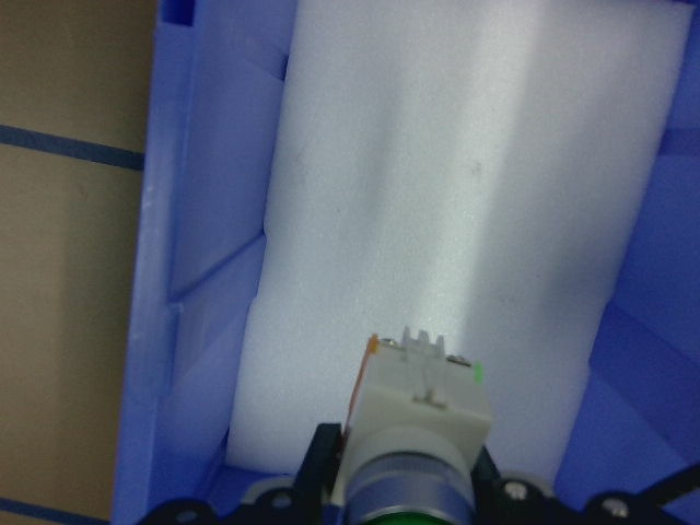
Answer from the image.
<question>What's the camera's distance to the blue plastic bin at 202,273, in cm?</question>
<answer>Looks like 18.7 centimeters.</answer>
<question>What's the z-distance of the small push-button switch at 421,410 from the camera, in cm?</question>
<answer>That's 12.9 centimeters.</answer>
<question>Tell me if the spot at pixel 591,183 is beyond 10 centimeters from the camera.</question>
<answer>yep</answer>
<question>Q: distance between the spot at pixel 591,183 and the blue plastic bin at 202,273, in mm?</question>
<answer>The distance is about 204 millimeters.</answer>
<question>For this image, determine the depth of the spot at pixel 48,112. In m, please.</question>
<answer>Roughly 0.280 meters.</answer>
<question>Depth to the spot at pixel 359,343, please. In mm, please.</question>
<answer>294 millimeters or so.</answer>
